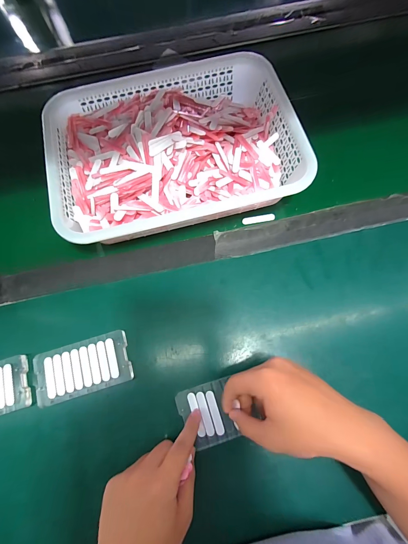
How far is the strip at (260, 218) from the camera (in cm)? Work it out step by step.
Opposite edges: (241, 222), (275, 216)
Physical size ≈ 5.3 cm
Size in the image = √((275 − 241)² + (222 − 216)²) = 35 px
Focal length ≈ 270 px
Depth = focal length × physical size / size in the image = 270 × 5.3 / 35 = 40.9 cm
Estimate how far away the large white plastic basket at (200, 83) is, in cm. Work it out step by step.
Opposite edges: (46, 180), (300, 120)
Physical size ≈ 40.9 cm
Size in the image = √((300 − 46)² + (180 − 120)²) = 261 px
Depth = focal length × physical size / size in the image = 270 × 40.9 / 261 = 42.3 cm
